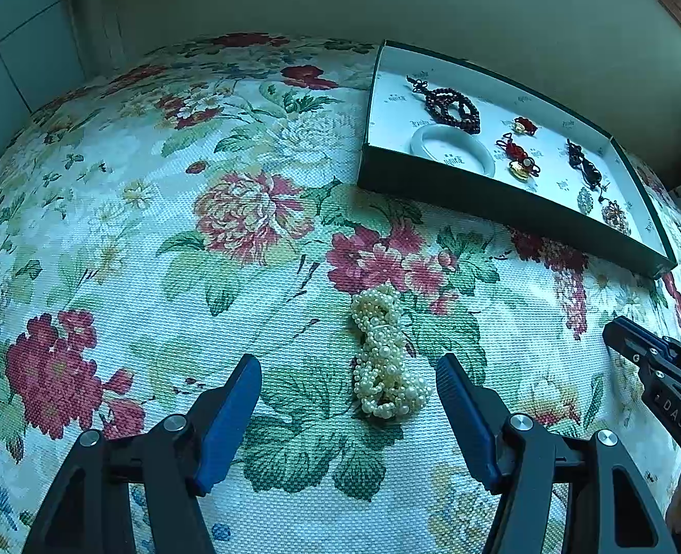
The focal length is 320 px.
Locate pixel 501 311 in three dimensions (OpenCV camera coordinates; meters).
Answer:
(0.094, 0.020, 0.168)

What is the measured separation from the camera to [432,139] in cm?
23.4

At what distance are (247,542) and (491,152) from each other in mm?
317

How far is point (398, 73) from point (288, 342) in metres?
0.302

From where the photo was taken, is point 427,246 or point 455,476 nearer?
point 455,476

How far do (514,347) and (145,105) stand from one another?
0.357 m

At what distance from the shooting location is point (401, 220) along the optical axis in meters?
0.189

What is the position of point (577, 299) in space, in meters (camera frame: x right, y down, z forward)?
(0.169, 0.016, 0.180)

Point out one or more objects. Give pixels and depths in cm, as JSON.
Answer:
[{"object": "floral tablecloth", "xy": [143, 235], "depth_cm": 16.3}, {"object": "tray", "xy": [504, 199], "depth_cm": 17.8}]

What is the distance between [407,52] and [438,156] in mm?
156

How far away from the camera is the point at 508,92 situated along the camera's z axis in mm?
283

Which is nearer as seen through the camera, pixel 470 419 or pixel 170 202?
pixel 470 419

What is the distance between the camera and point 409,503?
11.4 cm

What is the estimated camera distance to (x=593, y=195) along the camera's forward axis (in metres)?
0.246

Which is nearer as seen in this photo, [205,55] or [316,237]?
[316,237]

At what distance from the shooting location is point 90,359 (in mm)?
124

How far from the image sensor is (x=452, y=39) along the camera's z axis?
1.294ft

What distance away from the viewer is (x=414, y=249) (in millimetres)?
180
